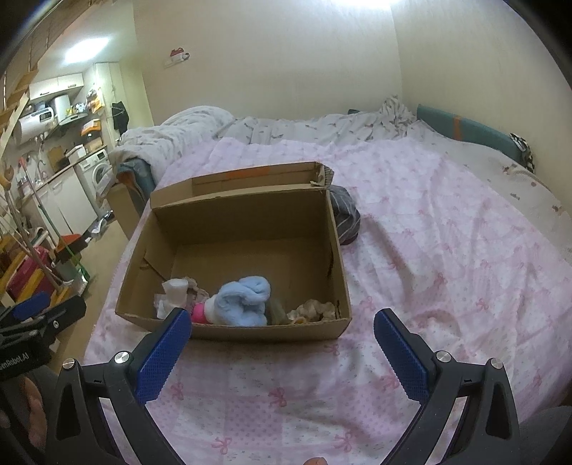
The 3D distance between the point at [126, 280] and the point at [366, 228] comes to 425 millimeters.
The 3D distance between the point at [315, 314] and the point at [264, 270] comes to 115 millimeters.
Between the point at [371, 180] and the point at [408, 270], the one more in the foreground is the point at [408, 270].
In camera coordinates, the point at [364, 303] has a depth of 295 millimeters.
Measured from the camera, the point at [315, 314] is 272 millimeters away.
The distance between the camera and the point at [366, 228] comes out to 415 millimeters.
